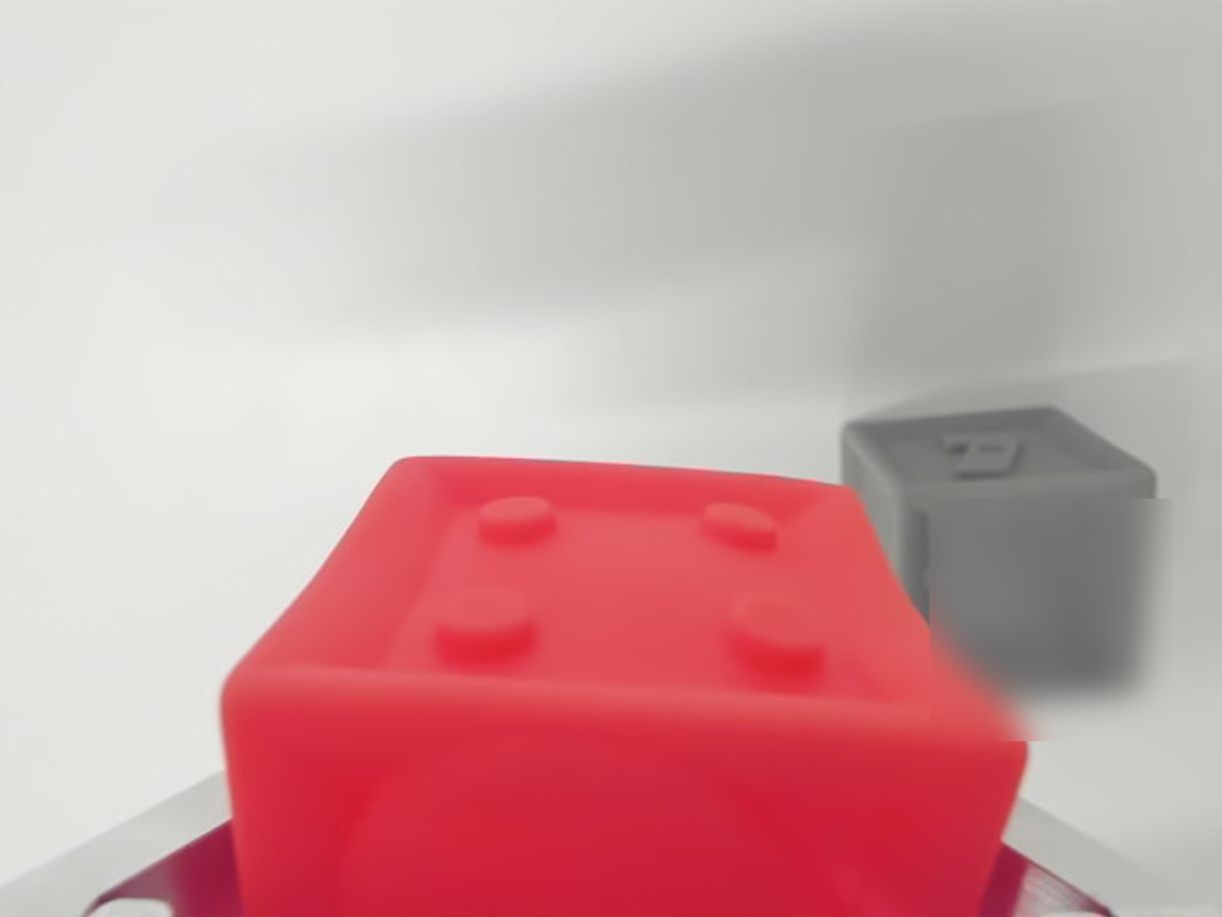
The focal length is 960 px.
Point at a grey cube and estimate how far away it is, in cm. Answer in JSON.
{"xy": [1012, 526], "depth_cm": 21.2}
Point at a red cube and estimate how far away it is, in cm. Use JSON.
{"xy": [562, 688], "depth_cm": 6.6}
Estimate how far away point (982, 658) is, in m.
0.22
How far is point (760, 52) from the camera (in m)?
0.23
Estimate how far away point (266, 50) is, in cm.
23.2
